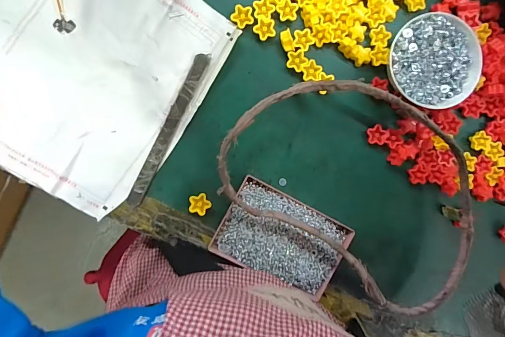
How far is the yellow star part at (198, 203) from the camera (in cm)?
41.3
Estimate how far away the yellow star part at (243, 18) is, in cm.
40.1
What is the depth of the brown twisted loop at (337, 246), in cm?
39.0
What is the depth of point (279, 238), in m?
0.409
